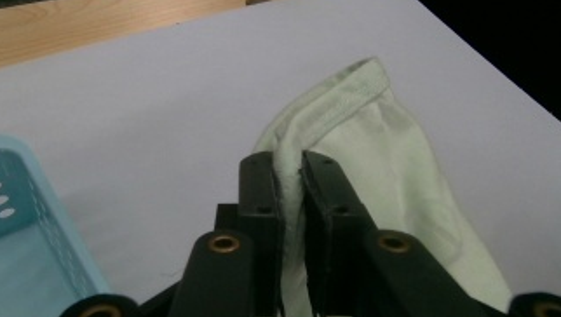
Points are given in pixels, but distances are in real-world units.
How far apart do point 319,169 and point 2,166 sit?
0.181m

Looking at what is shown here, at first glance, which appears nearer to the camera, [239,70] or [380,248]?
[380,248]

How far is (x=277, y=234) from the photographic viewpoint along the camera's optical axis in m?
0.080

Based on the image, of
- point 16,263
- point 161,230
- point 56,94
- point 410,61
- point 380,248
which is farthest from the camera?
point 410,61

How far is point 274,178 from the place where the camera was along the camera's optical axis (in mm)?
98

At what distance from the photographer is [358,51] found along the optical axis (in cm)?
48.5

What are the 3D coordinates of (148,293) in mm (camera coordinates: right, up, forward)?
(-88, -90, 243)

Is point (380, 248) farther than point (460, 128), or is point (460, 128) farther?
point (460, 128)

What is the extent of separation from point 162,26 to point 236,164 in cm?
17.6

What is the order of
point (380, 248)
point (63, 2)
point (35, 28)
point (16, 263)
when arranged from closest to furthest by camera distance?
point (380, 248) → point (16, 263) → point (35, 28) → point (63, 2)

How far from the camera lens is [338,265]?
7.9 cm

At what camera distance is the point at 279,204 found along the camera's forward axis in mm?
89

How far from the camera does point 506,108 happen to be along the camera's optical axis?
0.530 meters

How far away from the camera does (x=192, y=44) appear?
387mm

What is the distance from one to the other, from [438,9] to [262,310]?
79.1 centimetres

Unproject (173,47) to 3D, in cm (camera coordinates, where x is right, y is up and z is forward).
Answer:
(-10.8, 11.2, 37.4)

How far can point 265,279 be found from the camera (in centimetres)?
8.1

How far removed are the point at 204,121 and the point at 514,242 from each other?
327 mm

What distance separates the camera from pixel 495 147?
0.473m

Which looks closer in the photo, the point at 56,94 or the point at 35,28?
the point at 56,94

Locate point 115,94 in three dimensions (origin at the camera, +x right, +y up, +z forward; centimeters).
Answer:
(-14.4, 5.6, 31.9)

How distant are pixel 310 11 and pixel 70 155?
355mm

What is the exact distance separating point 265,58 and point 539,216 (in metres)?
0.340
